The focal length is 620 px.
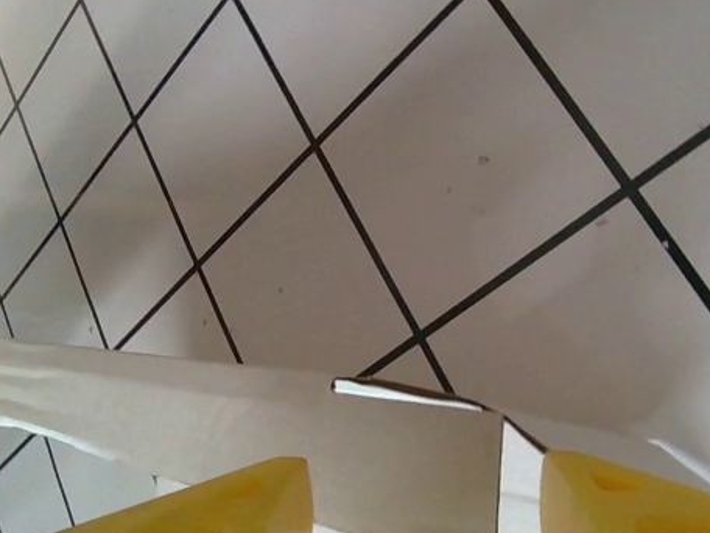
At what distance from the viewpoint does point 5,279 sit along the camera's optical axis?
467mm

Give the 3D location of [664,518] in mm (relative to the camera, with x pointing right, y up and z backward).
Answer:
(35, -29, -67)

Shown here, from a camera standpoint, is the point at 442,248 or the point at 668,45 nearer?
the point at 668,45

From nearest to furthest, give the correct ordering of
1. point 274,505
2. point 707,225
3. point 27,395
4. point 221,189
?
point 274,505 < point 707,225 < point 27,395 < point 221,189

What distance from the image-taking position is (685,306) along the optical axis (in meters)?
0.19

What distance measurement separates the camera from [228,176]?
31.9 cm

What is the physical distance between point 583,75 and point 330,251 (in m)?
0.13

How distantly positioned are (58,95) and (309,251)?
24.1 cm

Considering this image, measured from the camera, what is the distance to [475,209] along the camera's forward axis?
23.3 cm

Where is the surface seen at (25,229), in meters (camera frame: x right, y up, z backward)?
(-0.228, 0.026, -0.447)

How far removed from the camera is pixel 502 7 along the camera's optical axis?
0.737 feet

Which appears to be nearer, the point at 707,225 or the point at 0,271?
the point at 707,225

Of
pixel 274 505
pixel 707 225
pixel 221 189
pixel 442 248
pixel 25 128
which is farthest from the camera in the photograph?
pixel 25 128

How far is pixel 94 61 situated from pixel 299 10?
17.1 cm

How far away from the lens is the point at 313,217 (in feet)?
0.93

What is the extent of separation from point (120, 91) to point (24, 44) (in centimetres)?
12.3

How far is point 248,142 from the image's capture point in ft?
1.01

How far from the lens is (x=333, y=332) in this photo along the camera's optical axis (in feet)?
0.91

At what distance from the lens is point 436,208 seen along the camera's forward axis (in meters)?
0.24

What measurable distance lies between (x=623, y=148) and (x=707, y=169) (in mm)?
27

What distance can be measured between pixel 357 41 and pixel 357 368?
0.466 feet

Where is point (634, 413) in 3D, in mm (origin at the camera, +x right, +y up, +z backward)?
(94, -49, -198)

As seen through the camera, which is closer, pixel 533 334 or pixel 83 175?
pixel 533 334
